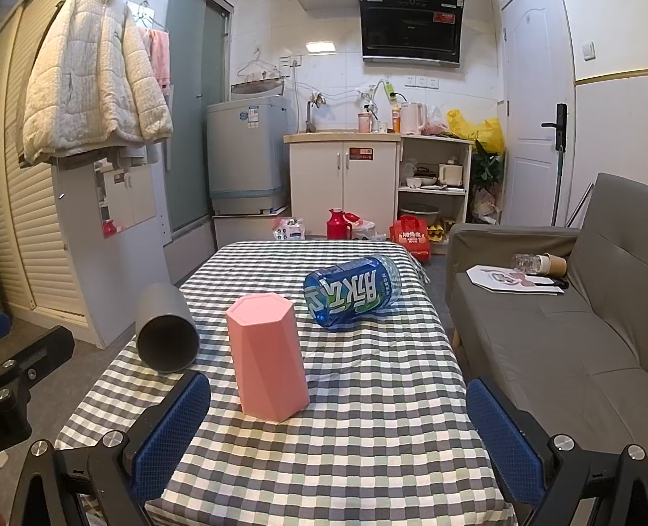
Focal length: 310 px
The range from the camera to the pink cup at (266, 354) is 21.8cm.
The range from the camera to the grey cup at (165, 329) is 34.1cm.
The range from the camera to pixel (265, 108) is 177.3cm.
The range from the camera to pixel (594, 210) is 77.6cm.
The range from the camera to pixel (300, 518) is 15.0cm.
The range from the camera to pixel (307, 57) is 203.0cm.
